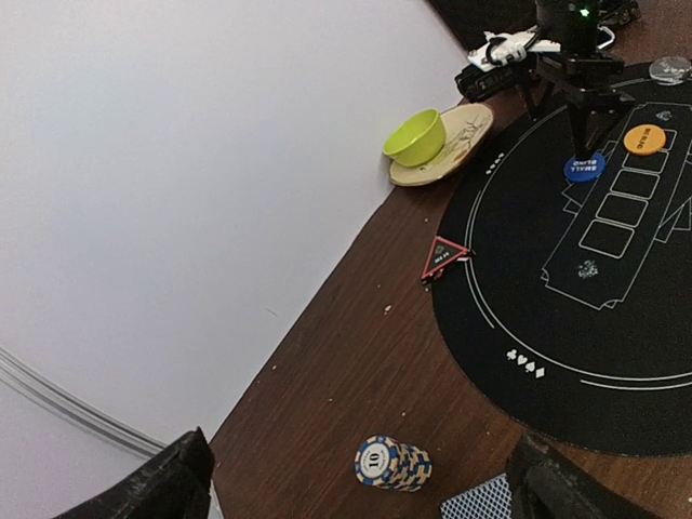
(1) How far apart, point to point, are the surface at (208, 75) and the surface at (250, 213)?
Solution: Approximately 0.217 m.
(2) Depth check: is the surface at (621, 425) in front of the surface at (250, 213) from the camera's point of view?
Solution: Yes.
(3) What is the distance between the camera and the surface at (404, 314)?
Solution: Approximately 0.405 m.
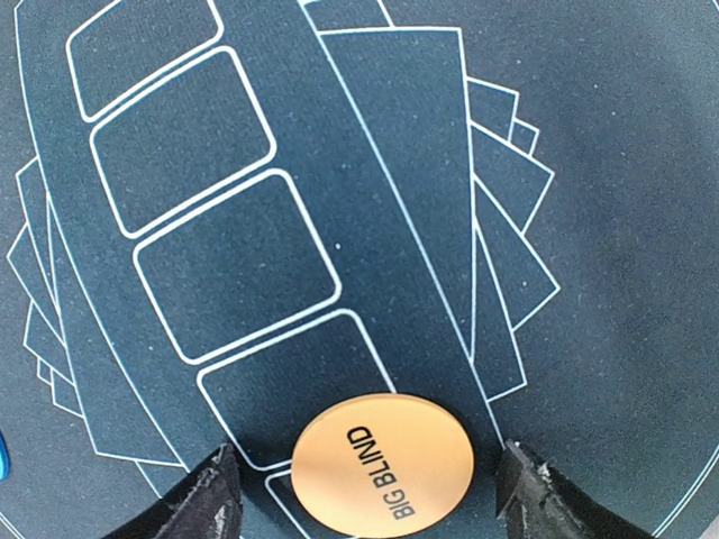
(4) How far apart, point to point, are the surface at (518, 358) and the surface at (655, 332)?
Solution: Approximately 0.048 m.
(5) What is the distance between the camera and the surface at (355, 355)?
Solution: Approximately 0.089 m.
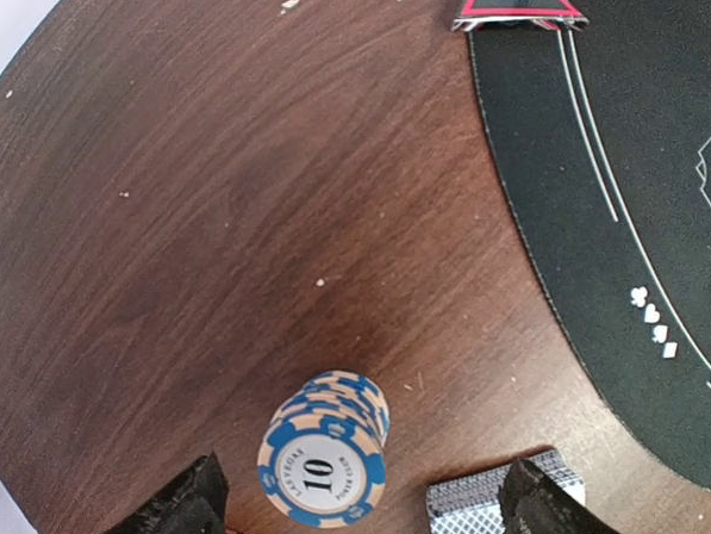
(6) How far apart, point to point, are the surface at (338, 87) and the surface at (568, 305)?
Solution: Approximately 0.138 m.
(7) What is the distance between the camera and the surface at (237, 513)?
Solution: Approximately 0.163 m.
